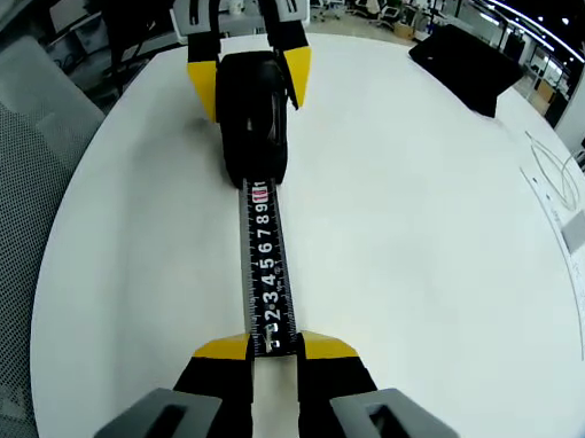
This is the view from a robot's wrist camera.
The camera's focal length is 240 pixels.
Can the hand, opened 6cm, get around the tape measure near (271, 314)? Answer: yes
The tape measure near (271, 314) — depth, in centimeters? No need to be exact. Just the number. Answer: 12
